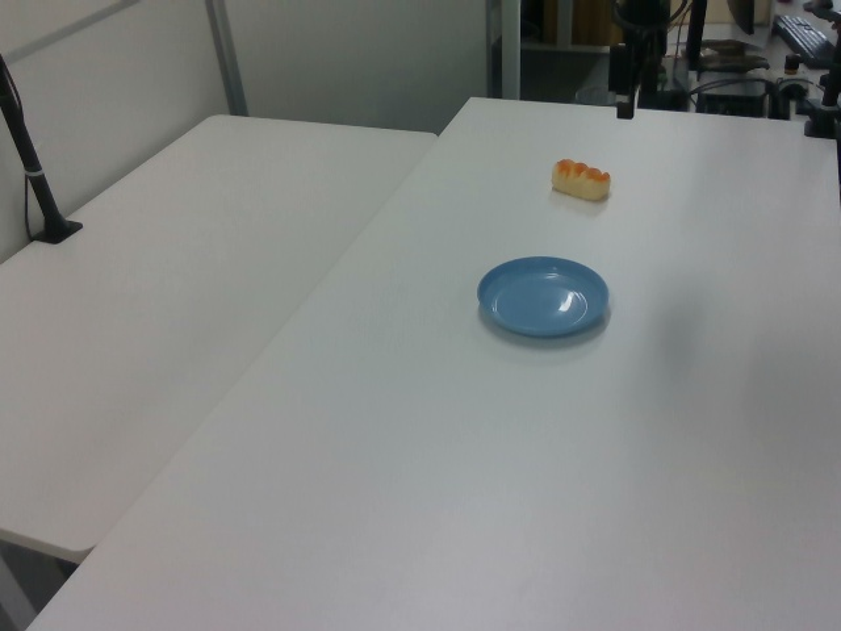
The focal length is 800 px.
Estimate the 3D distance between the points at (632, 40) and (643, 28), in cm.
1.9
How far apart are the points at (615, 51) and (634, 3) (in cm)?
6.0
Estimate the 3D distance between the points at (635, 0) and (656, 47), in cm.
9.4
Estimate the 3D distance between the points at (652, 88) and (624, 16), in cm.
14.7
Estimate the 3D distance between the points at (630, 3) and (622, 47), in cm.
5.4
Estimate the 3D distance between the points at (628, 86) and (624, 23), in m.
0.078
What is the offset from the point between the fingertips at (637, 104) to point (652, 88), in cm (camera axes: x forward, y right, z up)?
2.2, 2.6, 2.8
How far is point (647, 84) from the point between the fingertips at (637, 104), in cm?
4.5
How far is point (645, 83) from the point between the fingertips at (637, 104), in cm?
4.6
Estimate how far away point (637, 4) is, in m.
0.987
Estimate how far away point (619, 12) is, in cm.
100.7
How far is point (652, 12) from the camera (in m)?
0.991
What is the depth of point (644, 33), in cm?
102.5
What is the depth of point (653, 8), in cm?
98.8
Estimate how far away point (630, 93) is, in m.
1.043
